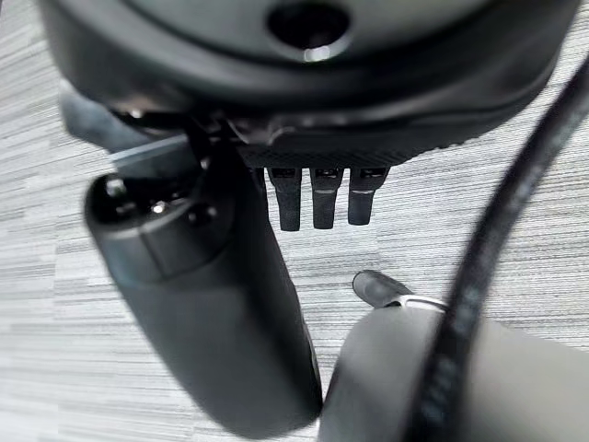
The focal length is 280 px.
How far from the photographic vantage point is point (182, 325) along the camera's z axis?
8.6 centimetres

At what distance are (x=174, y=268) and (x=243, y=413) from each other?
75 millimetres

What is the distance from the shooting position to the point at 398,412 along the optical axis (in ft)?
0.241

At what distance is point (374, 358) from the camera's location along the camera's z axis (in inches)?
3.83

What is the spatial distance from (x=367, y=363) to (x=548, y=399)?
5.9cm

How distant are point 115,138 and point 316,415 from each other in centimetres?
13.6

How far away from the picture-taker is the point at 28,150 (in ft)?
3.070

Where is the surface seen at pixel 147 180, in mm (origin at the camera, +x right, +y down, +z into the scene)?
(-39, -13, 74)

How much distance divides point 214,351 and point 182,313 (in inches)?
0.81

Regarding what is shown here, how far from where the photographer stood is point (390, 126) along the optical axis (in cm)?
6.4

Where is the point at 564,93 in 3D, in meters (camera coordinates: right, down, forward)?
(0.063, -0.032, 0.064)

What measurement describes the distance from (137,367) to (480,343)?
2.888 ft

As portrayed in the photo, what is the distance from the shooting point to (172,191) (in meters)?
0.075

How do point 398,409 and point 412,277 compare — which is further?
point 412,277

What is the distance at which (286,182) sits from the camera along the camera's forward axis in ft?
0.507

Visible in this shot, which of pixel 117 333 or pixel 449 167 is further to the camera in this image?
pixel 117 333

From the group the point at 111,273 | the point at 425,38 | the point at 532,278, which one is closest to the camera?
the point at 425,38

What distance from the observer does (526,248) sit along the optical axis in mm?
530

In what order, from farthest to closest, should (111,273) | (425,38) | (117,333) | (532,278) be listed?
(117,333) > (532,278) > (111,273) > (425,38)

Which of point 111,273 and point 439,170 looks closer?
point 111,273

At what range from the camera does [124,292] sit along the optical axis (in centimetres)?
7.9

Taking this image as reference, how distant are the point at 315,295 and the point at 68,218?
794mm

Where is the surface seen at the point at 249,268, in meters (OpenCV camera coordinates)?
(-0.014, 0.012, 0.086)
